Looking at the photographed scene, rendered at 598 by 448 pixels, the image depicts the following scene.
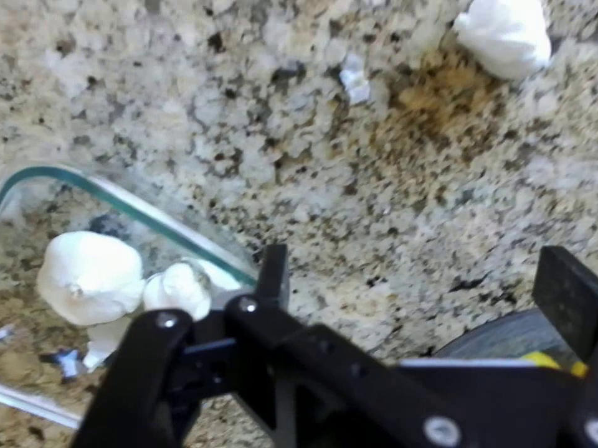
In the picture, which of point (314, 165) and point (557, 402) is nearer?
point (557, 402)

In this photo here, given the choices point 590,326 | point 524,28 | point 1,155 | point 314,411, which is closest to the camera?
point 314,411

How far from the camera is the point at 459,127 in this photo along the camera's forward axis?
0.953 ft

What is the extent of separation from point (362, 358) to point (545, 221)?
29.7cm

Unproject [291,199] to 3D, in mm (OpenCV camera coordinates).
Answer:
(-5, -17, 308)

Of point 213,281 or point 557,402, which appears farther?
point 213,281

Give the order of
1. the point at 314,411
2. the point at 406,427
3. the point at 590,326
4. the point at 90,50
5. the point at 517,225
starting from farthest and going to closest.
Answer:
the point at 517,225, the point at 90,50, the point at 590,326, the point at 314,411, the point at 406,427

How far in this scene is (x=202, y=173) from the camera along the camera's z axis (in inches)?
11.63

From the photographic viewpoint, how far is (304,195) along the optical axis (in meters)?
0.31

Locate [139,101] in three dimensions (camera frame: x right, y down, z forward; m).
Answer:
(-0.092, -0.071, 0.271)

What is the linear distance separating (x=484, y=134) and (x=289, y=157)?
0.13 metres

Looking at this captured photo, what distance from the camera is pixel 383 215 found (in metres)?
0.32

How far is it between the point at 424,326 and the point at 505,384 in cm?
29.4

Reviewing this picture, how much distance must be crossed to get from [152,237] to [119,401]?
24.1cm

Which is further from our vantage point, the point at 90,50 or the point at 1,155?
the point at 1,155

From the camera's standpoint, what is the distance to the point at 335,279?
1.122ft

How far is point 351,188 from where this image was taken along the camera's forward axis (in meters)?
0.31

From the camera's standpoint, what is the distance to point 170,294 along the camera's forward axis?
29.1cm

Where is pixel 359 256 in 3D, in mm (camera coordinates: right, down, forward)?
(44, 24, 333)

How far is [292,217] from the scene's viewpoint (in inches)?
12.39

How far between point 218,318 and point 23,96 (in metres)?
0.22

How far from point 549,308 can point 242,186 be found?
0.668ft

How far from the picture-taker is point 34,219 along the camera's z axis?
0.995ft
